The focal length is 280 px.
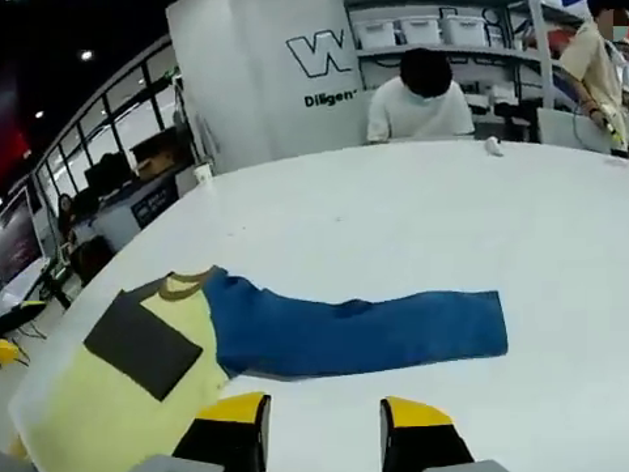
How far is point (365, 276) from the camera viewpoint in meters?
0.357

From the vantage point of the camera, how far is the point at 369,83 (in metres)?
2.239

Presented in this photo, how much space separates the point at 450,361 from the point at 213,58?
287.1cm

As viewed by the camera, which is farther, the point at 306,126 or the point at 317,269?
the point at 306,126

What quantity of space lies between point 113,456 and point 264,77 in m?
2.855

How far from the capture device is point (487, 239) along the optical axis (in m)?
0.361

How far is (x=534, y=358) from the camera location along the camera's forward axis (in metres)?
0.185

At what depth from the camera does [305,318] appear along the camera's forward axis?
0.309m

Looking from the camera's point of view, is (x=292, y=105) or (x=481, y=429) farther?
(x=292, y=105)

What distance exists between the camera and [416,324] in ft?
0.848

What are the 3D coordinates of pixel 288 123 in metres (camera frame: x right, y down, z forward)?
(-0.255, -1.123, 2.580)

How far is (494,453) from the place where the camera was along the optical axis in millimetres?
129

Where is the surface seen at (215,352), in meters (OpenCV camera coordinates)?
(-0.117, 0.134, 0.288)

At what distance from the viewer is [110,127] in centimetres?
328.9

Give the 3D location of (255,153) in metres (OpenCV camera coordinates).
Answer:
(-0.574, -0.823, 2.608)

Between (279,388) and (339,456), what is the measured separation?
9.4cm

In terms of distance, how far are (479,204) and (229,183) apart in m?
0.813

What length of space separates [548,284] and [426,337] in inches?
7.56

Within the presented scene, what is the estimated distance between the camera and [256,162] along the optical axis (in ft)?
8.710

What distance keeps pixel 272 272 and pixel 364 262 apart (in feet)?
0.456

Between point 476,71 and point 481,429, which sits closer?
point 481,429

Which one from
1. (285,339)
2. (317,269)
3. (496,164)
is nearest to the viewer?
(285,339)

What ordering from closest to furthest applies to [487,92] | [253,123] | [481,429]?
[481,429] → [487,92] → [253,123]
